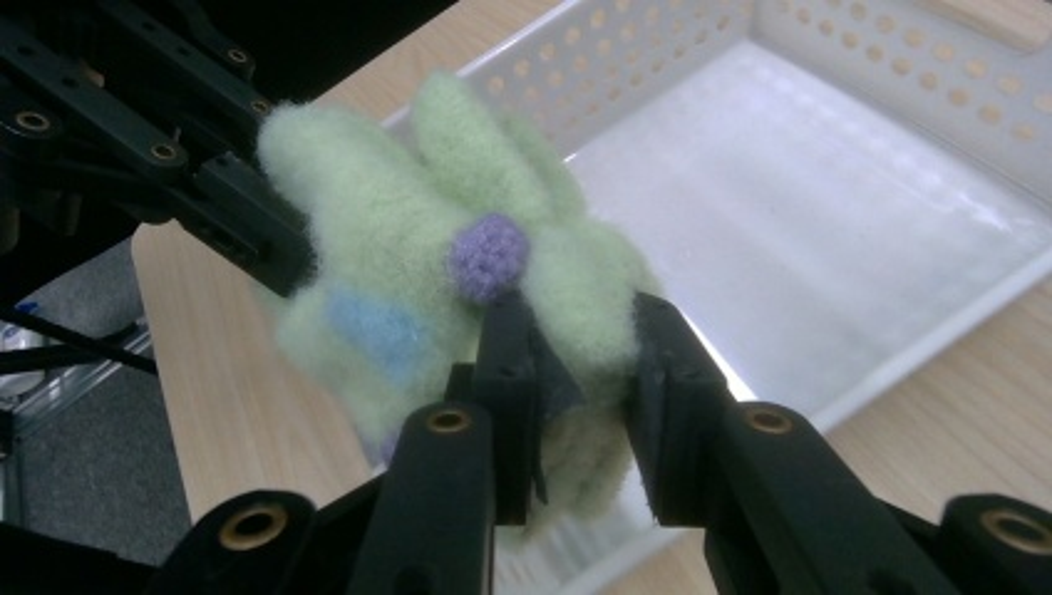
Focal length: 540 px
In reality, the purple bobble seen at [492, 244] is 1.4 cm wide.
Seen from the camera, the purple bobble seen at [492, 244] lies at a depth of 8.8 cm.
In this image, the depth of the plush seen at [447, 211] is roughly 9.1 cm.
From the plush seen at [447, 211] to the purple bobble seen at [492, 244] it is 1.0 cm.
